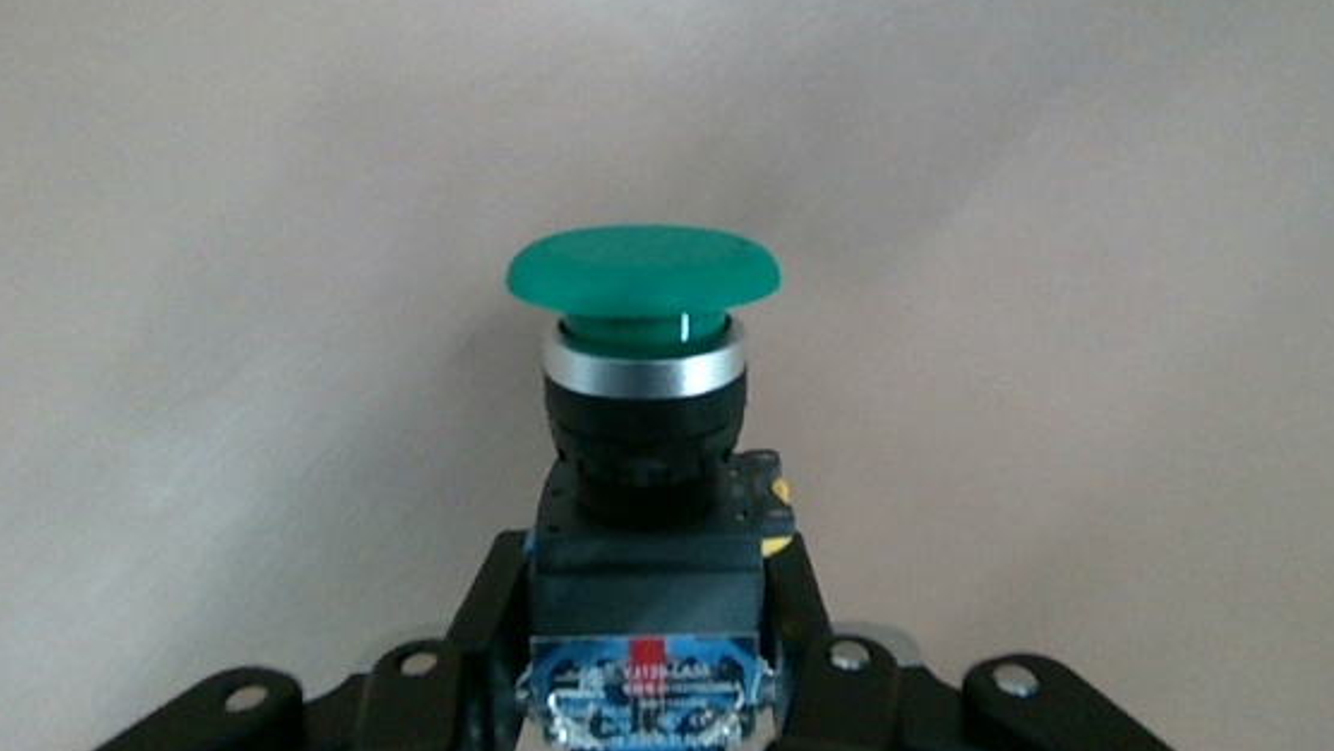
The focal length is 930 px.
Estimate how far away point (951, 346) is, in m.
0.256
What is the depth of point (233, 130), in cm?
22.5
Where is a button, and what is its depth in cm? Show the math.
Pixel: (644, 277)
Edge pixels: (512, 291), (773, 291)
Apparent size = 773 - 512 = 261 px
Physical size ≈ 3.7 cm
Distance from the camera = focal length × physical size / apparent size = 930 × 3.7 / 261 = 13.2 cm
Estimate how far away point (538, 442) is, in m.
0.251
